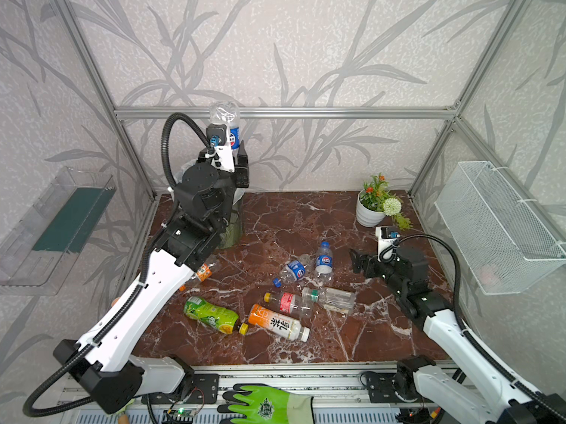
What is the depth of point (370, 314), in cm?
88.6
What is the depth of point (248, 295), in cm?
93.0
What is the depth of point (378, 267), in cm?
71.9
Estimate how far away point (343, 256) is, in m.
1.028
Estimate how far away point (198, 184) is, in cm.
41.7
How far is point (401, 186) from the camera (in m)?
1.257
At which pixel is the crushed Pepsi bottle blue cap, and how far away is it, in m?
(295, 270), 0.940 m
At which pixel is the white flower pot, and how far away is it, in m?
(368, 217), 1.053 m
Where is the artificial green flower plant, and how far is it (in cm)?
(376, 194), 100.9 cm
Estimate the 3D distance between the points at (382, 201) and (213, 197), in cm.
75.3
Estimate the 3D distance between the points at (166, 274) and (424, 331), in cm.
52.6
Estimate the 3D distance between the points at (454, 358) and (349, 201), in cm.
76.7
